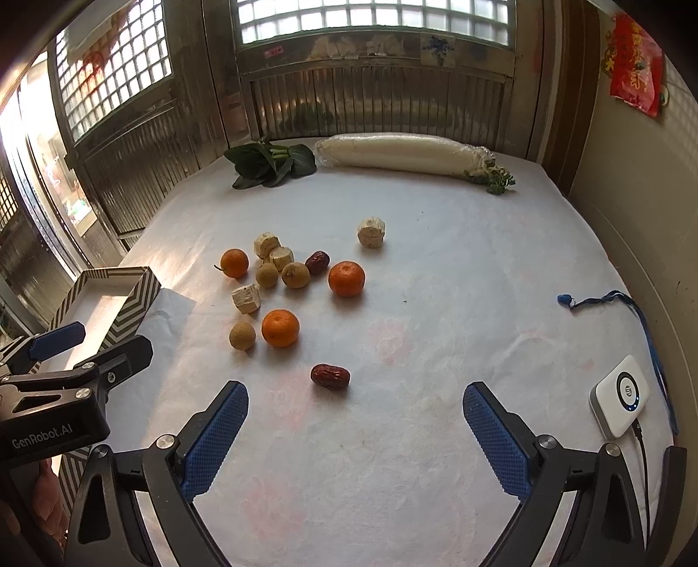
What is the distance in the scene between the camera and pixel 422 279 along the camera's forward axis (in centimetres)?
26.3

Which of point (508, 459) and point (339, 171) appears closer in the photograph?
point (508, 459)

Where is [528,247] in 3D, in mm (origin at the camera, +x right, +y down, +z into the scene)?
(229, -79, 286)

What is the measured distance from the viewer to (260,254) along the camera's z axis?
0.918 ft

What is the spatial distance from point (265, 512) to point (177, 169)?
894 mm

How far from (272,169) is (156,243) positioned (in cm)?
24.2

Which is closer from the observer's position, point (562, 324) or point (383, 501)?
point (383, 501)

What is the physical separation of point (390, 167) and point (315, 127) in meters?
0.287

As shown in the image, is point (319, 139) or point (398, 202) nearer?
point (398, 202)

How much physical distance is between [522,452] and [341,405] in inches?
5.78

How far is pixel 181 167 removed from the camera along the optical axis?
2.039 feet

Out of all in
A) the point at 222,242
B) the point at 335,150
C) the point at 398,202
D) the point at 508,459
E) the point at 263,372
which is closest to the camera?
the point at 508,459

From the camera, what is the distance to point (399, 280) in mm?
264

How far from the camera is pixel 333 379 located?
0.190 meters

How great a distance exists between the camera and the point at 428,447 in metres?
0.167

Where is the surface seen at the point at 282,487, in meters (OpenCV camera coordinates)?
(-0.048, 0.124, 0.155)

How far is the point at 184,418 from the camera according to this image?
18.6cm

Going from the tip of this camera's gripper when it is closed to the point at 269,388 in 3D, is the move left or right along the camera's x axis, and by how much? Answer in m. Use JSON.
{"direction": "left", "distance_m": 0.066}

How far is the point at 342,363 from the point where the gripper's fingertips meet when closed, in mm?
85

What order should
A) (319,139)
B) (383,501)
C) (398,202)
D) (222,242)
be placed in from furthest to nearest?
(319,139), (398,202), (222,242), (383,501)

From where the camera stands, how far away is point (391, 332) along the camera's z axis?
8.98 inches

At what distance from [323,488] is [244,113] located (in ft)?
2.440

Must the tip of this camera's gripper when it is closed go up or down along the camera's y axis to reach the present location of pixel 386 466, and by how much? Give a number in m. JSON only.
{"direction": "down", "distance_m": 0.071}

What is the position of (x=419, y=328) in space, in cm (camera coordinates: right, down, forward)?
(5.9, 1.7, 22.8)

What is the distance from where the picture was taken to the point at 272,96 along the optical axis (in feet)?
1.567

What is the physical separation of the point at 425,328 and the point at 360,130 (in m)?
0.550

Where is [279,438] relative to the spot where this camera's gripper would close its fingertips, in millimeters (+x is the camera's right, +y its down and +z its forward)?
(-53, 59, 48)
